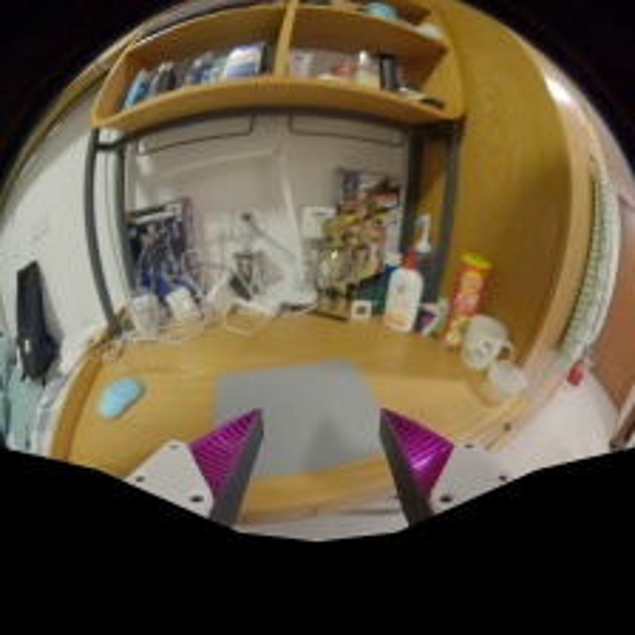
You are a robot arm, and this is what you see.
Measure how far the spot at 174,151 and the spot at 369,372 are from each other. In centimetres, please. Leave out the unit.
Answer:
64.7
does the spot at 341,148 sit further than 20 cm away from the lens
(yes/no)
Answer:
yes
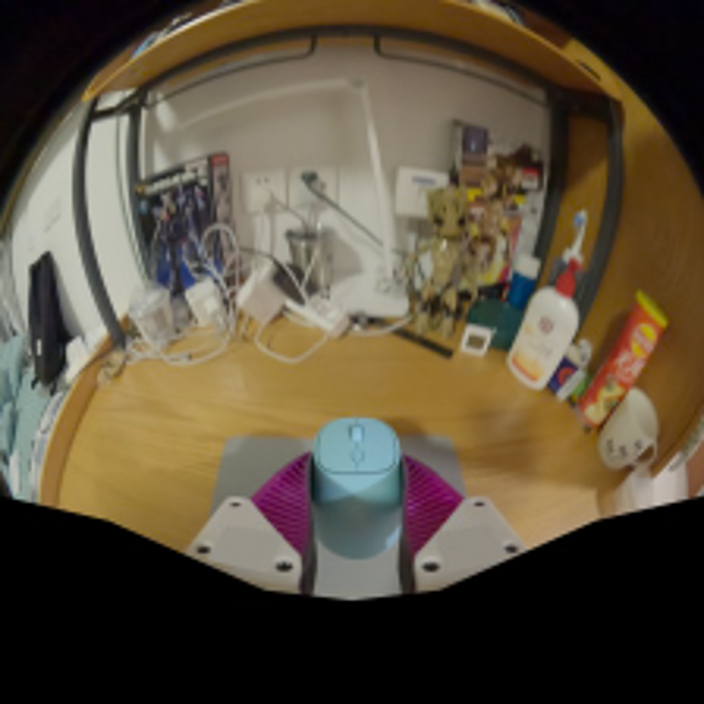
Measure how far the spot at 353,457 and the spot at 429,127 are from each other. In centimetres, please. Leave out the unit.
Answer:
52.3
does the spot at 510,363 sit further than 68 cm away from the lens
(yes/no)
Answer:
no
